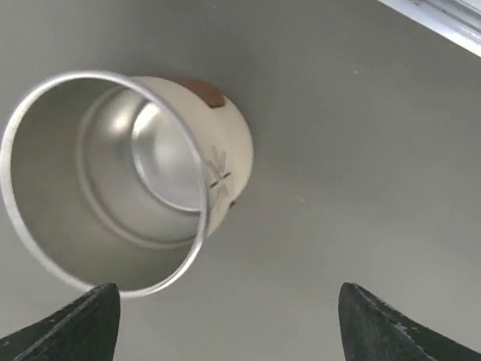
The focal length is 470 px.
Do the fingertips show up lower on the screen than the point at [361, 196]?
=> yes
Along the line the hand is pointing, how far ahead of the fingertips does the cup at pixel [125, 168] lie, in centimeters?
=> 9.0
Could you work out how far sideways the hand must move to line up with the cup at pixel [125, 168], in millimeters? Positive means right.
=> -52
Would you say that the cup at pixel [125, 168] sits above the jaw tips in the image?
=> yes
